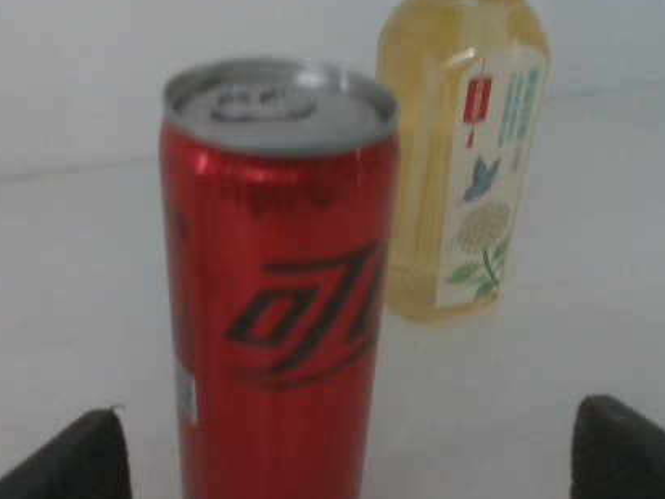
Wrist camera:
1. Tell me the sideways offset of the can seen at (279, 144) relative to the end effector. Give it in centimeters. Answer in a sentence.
The side offset from the fingertips to the can seen at (279, 144) works out to 1.4 centimeters to the left.
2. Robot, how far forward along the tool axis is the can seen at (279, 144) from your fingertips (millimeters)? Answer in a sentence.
The fingertips would draw level with the can seen at (279, 144) after a forward move of 50 millimeters.
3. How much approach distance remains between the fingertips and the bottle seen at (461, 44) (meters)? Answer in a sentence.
The axial distance from the jaws to the bottle seen at (461, 44) is 0.189 meters.
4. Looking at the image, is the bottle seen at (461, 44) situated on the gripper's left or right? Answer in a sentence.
The bottle seen at (461, 44) is positioned to the gripper's right.
